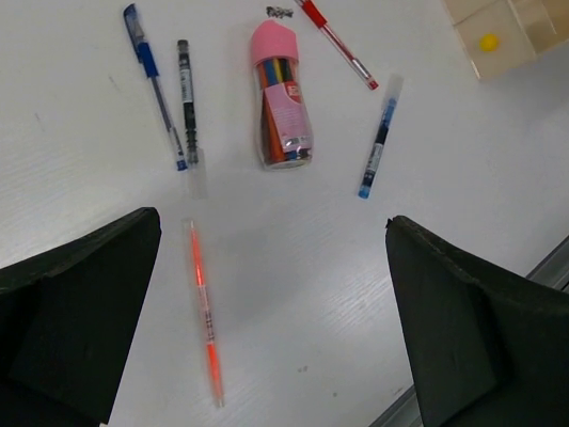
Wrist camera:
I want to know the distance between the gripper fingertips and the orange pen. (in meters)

0.220

